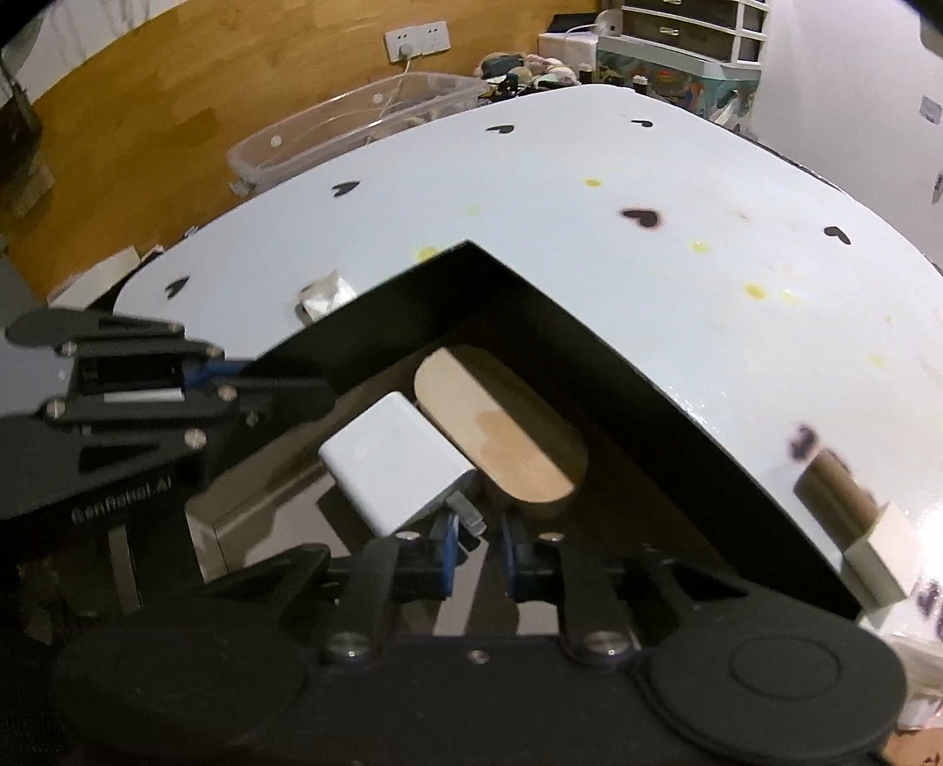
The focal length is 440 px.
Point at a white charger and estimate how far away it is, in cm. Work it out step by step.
Pixel: (395, 471)
Edges: (364, 518), (454, 447)
Apparent size = √((454 − 364)² + (518 − 447)²) = 115 px
Physical size ≈ 4.0 cm
Depth = focal length × physical size / apparent size = 440 × 4.0 / 115 = 15.3 cm
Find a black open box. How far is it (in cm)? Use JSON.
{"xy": [530, 307], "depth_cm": 16.1}
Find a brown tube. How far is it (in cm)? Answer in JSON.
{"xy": [836, 489], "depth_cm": 15.1}
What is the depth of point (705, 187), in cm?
31.5
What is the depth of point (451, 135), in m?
0.411
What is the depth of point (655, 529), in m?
0.159
